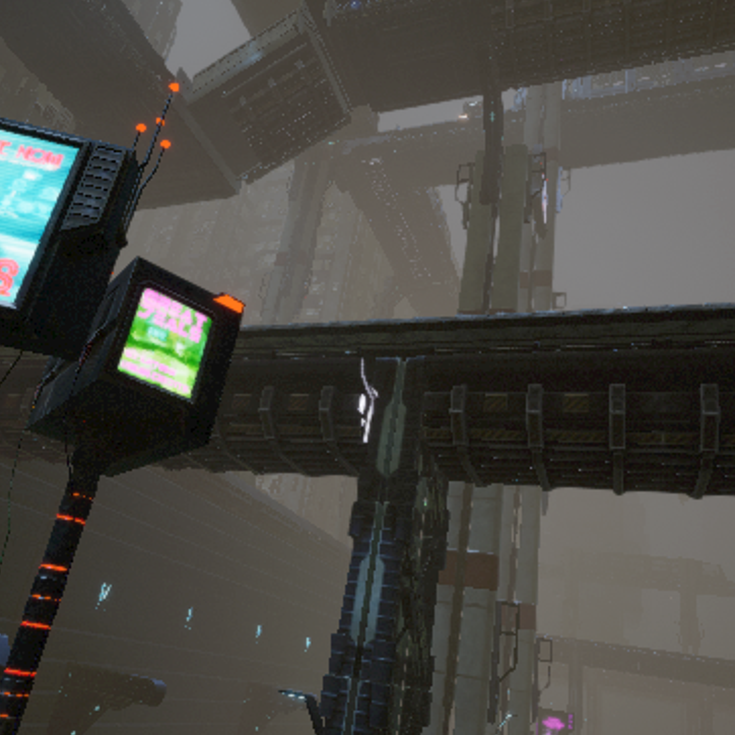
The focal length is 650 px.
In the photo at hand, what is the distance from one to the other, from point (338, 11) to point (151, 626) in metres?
25.2

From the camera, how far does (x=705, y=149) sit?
44.2 meters

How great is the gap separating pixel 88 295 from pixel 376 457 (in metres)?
7.88

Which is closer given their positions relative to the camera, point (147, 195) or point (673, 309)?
point (673, 309)

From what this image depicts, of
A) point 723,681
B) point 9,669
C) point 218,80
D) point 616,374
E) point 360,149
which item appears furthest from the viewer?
point 723,681

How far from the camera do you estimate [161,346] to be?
19.3 ft

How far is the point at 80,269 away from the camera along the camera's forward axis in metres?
4.84

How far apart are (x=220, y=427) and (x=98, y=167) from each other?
31.3 feet

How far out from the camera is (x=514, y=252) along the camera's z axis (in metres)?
25.3

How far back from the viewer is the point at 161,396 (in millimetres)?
5755

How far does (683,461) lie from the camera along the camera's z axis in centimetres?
1080

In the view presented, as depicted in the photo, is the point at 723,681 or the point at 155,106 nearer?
the point at 155,106

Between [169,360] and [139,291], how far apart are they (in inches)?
26.5

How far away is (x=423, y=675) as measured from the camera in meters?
12.6

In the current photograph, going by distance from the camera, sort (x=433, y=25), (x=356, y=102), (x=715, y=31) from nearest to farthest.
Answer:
(x=715, y=31) < (x=433, y=25) < (x=356, y=102)

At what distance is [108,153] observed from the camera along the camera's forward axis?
471 cm

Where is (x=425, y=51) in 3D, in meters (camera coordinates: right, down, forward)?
(2.27, -12.59, 26.70)

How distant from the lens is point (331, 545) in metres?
41.2

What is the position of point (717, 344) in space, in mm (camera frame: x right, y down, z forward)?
(5599, -346, 10599)

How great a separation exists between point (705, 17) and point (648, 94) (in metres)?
21.0

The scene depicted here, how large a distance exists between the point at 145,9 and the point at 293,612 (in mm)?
38297

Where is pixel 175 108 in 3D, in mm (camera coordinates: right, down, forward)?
(-7862, -10476, 26745)

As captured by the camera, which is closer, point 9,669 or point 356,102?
point 9,669
